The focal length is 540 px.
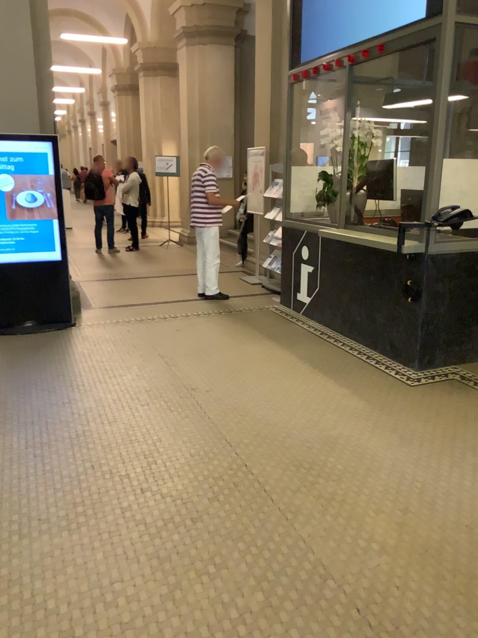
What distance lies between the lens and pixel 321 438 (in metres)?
3.15

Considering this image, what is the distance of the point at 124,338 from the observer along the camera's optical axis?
4.95 metres

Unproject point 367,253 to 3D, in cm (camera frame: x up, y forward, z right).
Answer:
(56, 465, 110)

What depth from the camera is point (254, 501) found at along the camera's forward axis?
99.9 inches

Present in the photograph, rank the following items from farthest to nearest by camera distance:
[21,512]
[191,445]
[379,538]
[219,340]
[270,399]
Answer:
[219,340]
[270,399]
[191,445]
[21,512]
[379,538]

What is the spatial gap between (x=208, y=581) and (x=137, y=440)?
120 cm

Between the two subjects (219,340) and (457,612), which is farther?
(219,340)

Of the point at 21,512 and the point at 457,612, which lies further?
the point at 21,512

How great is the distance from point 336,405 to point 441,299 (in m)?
1.27

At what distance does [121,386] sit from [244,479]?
1.48 m

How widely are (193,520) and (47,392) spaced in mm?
1830

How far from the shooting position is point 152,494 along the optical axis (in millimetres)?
2594

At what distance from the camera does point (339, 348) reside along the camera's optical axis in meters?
4.77

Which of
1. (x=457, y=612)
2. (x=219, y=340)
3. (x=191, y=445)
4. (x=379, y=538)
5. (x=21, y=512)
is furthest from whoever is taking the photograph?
(x=219, y=340)

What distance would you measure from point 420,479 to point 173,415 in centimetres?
153

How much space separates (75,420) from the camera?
3.36 metres

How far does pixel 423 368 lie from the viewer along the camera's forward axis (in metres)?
4.20

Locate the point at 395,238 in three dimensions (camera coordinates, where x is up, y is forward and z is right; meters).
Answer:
(0.60, 4.05, 1.17)

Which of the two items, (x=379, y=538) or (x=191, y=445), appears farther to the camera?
(x=191, y=445)

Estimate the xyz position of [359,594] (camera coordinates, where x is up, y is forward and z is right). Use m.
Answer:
(-1.01, 1.98, 0.44)

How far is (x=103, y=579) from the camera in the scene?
80.9 inches

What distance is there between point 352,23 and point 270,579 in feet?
14.2

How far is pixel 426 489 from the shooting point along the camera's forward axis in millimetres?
2631
